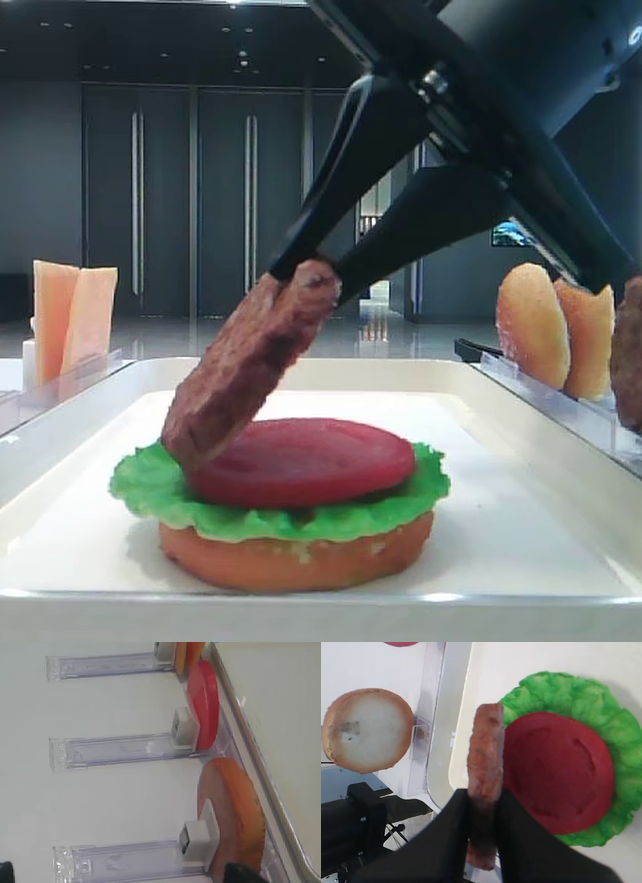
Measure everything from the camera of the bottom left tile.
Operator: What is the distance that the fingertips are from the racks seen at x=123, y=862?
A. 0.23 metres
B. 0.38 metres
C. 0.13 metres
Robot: A
